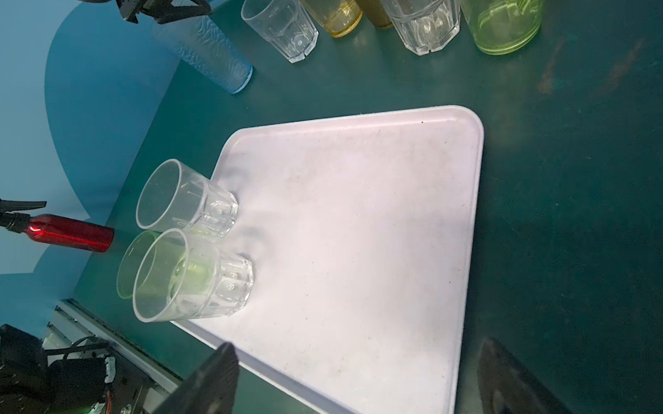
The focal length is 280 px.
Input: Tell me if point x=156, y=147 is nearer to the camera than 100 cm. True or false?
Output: True
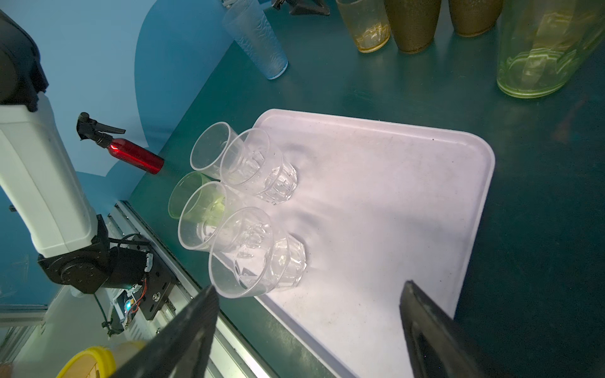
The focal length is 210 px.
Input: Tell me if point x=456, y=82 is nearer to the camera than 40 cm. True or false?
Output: True
